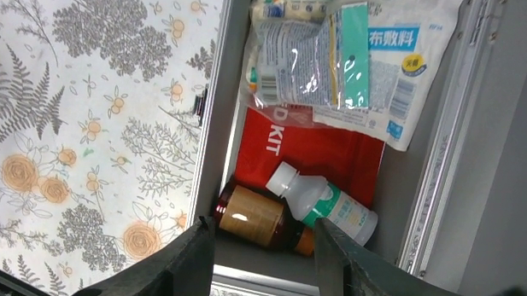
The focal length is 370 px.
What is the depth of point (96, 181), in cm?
38.5
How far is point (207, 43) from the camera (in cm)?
35.5
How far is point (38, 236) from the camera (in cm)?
40.0
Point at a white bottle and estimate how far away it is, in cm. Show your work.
Pixel: (316, 199)
Edges: (274, 173), (368, 238)
Size in pixels = √((368 - 274)² + (238 - 173)²) = 114 px
Real size ≈ 9.9 cm
Depth = focal length × real size / size in pixels = 370 × 9.9 / 114 = 32.1 cm
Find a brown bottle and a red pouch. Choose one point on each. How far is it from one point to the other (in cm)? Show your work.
Brown bottle: at (253, 216), depth ≈ 33.5 cm
Red pouch: at (333, 153), depth ≈ 34.4 cm
Offset across the image ≈ 9.4 cm
Depth offset = 34.4 - 33.5 = 0.9 cm
Total distance = √(offset across the image² + depth offset²) = √(9.4² + 0.9²) = 9.4 cm
